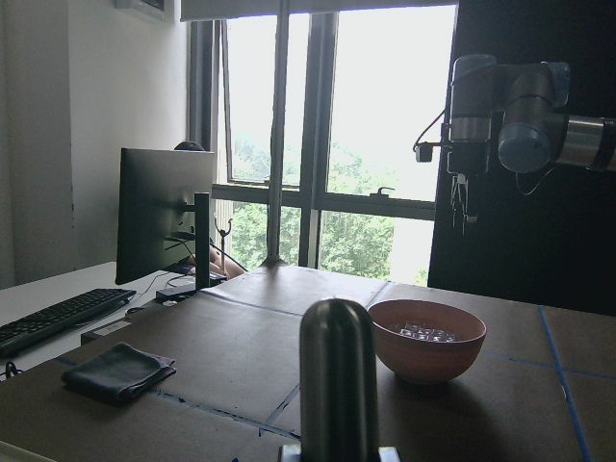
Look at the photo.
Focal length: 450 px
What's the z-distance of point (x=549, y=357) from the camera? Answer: about 864 mm
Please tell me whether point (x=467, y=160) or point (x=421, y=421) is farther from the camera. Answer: point (x=467, y=160)
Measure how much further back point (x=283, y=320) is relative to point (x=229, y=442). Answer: about 412 mm
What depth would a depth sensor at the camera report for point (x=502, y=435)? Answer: about 604 mm
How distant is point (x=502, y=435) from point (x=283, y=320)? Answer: about 493 mm
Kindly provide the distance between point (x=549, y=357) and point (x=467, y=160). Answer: about 416 mm
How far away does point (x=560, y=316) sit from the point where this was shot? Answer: about 1113 mm
